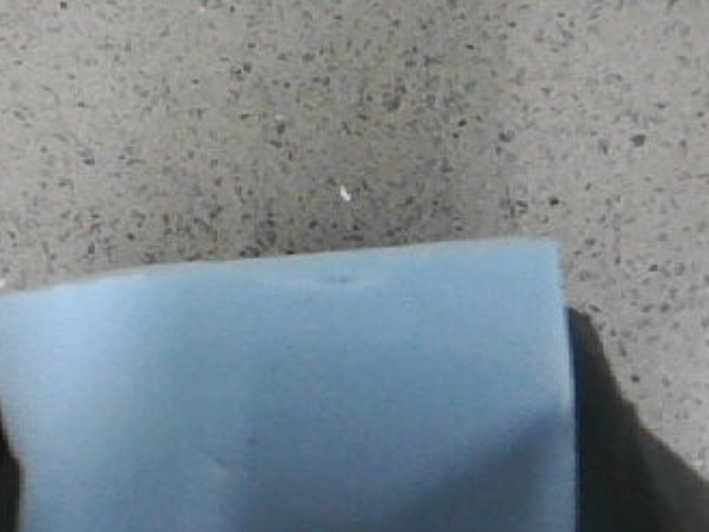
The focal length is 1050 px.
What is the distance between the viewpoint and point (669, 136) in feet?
0.789

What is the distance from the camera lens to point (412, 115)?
0.832 feet

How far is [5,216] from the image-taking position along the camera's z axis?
0.894 feet

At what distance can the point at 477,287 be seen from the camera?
4.19 inches

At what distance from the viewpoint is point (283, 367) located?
0.103 meters

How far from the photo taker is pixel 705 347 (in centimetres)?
23.3

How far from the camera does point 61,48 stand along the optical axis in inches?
10.87

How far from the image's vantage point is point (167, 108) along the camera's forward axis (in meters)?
0.267

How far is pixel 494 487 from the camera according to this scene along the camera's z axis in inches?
4.09

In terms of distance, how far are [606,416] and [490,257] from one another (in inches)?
0.75

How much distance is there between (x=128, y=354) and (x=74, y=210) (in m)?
0.175

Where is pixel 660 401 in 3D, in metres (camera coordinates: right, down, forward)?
(0.066, 0.029, 0.233)

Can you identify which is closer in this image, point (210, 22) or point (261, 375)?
point (261, 375)

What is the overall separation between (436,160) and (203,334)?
0.155 m

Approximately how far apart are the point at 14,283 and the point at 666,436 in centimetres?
16.2

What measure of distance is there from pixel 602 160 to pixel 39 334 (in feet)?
0.552

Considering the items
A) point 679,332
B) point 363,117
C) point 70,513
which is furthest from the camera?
point 363,117

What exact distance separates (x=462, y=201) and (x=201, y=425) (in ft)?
0.508

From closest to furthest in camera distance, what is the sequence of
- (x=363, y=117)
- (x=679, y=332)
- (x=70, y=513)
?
(x=70, y=513), (x=679, y=332), (x=363, y=117)

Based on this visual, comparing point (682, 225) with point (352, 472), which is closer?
point (352, 472)

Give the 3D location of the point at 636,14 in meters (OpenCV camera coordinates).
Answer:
(0.065, -0.058, 0.246)

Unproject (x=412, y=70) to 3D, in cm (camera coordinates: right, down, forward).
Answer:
(1.4, -4.8, 25.5)

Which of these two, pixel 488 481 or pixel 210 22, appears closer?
pixel 488 481
